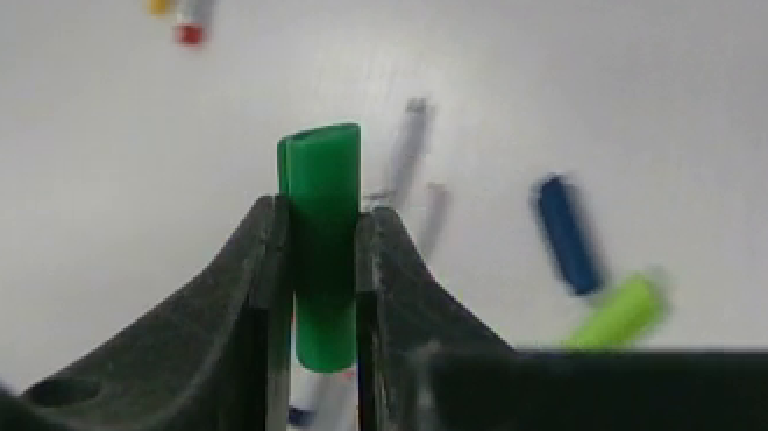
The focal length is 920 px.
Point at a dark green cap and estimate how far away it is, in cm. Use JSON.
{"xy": [317, 171], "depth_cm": 14.0}
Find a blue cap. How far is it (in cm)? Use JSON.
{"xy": [564, 231], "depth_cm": 31.6}
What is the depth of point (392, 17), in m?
0.385
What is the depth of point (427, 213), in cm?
35.1
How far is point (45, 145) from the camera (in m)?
0.464
